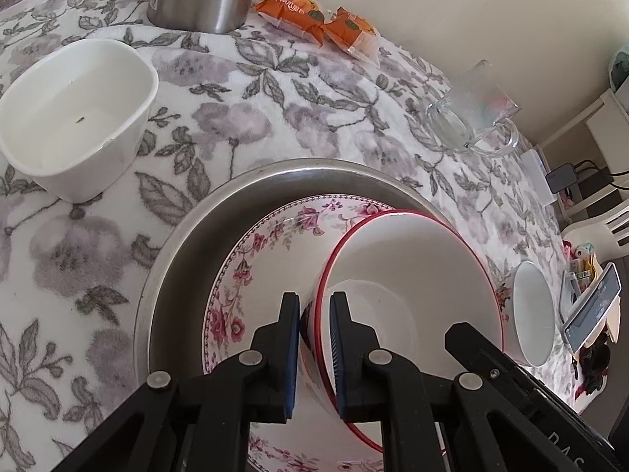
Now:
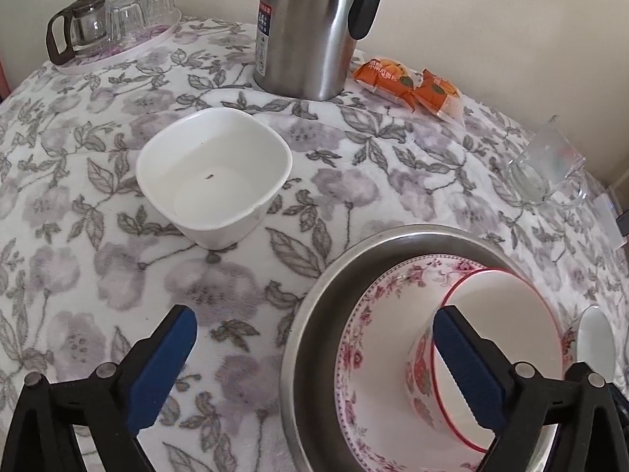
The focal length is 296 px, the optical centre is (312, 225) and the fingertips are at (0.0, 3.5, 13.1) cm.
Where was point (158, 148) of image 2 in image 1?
[20, 90]
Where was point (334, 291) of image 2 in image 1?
[201, 242]
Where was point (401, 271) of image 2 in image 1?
[288, 215]
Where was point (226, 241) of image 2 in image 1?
[89, 191]
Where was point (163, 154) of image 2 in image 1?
[26, 98]
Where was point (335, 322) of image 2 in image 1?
[206, 283]
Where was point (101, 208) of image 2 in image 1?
out of view
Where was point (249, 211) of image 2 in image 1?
[99, 147]
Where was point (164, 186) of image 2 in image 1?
[24, 134]
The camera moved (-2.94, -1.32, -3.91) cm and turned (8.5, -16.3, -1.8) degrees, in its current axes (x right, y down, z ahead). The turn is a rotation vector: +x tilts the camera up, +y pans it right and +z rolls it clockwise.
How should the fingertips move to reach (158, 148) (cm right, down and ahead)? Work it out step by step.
In image 1: (20, 90)
Lens distortion: too large to triangulate
Estimated depth ≈ 20.9 cm
Right of the camera ≈ -12.4 cm
Down from the camera ≈ -6.2 cm
Offset = (right, down, depth) - fingertips = (-12.4, -6.2, 20.9) - (0.0, 3.5, 13.1) = (-12.4, -9.7, 7.8) cm
Between the fingers? no
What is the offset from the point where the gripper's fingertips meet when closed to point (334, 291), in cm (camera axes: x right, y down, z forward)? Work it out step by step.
In image 1: (201, 242)
Lens distortion: too large to triangulate
Estimated depth ≈ 18.1 cm
Right of the camera = (x - centre x) · depth / focal length = (334 - 312) · 18.1 / 296 = 1.3 cm
Down from the camera = (y - centre y) · depth / focal length = (291 - 225) · 18.1 / 296 = 4.0 cm
Offset = (right, down, depth) - fingertips = (1.3, 4.0, 18.1) - (0.0, 3.5, 13.1) = (1.3, 0.5, 5.0) cm
Between the fingers? no
